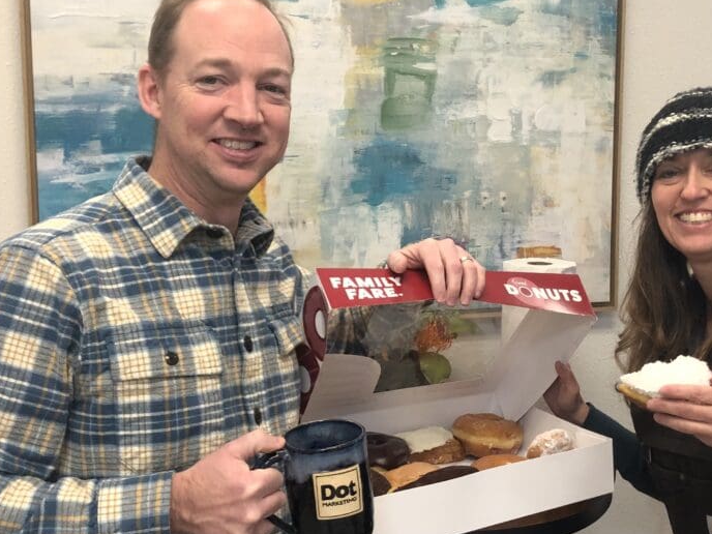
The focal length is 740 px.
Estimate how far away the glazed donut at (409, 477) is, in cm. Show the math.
Opposite edges: (389, 484), (437, 466)
Actual size ~ 8.6 cm
Apparent size = sqrt((437 - 389)**2 + (484 - 466)**2) = 51 px
Distance = focal length * actual size / apparent size = 740 * 8.6 / 51 = 124.8 cm
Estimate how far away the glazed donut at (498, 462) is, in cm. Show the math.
Opposite edges: (472, 466), (522, 455)
Actual size ~ 8.7 cm
Apparent size = sqrt((522 - 472)**2 + (466 - 455)**2) = 51 px
Distance = focal length * actual size / apparent size = 740 * 8.7 / 51 = 126.2 cm
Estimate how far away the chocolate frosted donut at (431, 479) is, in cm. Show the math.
Opposite edges: (395, 490), (476, 469)
Actual size ~ 13.5 cm
Apparent size = sqrt((476 - 395)**2 + (490 - 469)**2) = 84 px
Distance = focal length * actual size / apparent size = 740 * 13.5 / 84 = 118.9 cm
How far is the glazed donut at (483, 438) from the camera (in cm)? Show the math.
Opposite edges: (454, 437), (522, 429)
Actual size ~ 12.9 cm
Apparent size = sqrt((522 - 454)**2 + (437 - 429)**2) = 68 px
Distance = focal length * actual size / apparent size = 740 * 12.9 / 68 = 140.4 cm
